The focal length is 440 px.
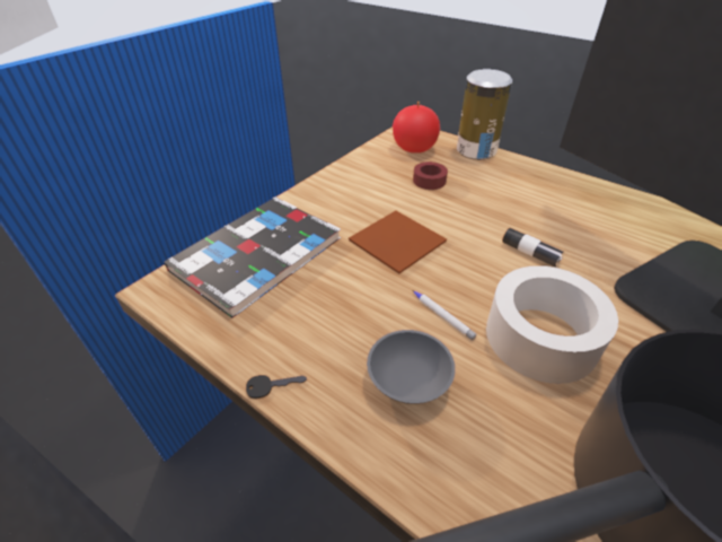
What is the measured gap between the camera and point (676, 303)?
462 millimetres

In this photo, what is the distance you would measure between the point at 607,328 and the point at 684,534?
181 mm

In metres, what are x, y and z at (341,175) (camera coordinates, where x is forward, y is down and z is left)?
(0.681, -0.148, 0.031)

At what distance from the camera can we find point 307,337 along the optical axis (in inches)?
17.51

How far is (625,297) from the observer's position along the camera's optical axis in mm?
471

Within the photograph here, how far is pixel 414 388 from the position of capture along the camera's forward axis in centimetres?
39.5

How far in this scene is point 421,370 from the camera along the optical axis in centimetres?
40.9

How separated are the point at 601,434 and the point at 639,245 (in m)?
0.342

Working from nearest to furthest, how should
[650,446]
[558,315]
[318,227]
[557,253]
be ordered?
[650,446]
[558,315]
[557,253]
[318,227]

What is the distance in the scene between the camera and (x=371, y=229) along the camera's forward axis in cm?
57.0

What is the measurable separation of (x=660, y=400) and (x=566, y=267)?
0.601 feet

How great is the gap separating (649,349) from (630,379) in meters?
0.039

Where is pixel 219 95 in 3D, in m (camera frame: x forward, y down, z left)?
(0.878, -0.351, 0.283)

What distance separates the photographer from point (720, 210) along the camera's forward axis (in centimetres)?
43.6

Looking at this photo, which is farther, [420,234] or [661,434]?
[420,234]

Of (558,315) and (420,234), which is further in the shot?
(420,234)

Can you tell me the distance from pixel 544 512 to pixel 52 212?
31.84 inches

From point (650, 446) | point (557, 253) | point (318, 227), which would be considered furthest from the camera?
point (318, 227)

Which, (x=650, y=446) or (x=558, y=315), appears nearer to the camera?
(x=650, y=446)

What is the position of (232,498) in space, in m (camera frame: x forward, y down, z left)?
(1.143, 0.593, 0.334)

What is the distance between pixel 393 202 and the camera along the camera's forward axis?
2.047 feet

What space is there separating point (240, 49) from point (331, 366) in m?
0.731

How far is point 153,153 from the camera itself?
81.7cm
